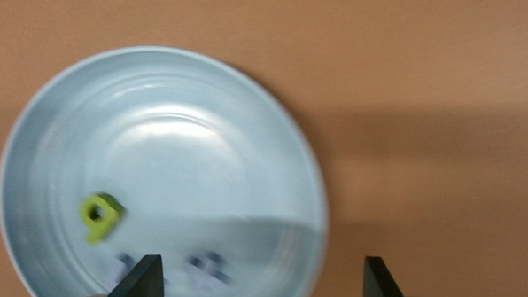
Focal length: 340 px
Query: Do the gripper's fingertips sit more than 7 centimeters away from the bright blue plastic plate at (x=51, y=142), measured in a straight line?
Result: yes
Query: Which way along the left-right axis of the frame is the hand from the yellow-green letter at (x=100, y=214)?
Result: right
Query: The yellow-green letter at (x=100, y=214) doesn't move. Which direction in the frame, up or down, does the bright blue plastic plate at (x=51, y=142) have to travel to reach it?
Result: down
